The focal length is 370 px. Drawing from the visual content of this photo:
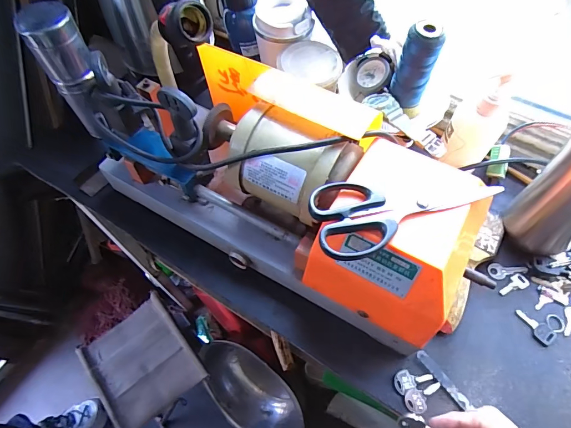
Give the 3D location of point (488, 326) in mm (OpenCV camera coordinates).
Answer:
(236, 131, 429)

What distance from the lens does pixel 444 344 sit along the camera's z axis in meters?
0.418

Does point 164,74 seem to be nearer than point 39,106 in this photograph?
Yes

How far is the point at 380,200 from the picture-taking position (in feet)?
1.040

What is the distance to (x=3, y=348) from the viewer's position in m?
1.086

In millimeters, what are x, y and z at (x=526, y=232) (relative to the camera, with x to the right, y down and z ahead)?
(299, 23, 457)

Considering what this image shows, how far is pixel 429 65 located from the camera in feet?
1.422

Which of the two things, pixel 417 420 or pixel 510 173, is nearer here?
pixel 417 420

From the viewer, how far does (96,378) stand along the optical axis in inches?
35.25

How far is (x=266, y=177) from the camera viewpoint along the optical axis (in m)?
0.365

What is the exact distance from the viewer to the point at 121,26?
1.675ft

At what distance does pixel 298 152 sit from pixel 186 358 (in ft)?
2.430

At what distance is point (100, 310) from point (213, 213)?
932 millimetres

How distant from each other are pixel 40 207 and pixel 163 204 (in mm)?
789

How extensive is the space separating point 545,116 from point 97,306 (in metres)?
1.241

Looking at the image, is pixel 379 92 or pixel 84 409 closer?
pixel 379 92

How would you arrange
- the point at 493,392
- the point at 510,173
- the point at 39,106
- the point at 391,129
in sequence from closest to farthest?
the point at 493,392 → the point at 391,129 → the point at 510,173 → the point at 39,106

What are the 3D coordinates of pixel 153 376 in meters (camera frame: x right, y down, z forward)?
(-0.321, 0.396, 0.900)

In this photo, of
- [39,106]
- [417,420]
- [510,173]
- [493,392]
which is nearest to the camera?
[417,420]

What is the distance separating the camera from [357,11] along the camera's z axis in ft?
1.563

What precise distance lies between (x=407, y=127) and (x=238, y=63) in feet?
0.727

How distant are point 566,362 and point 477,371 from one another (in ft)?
0.328

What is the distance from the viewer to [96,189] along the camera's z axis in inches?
20.81
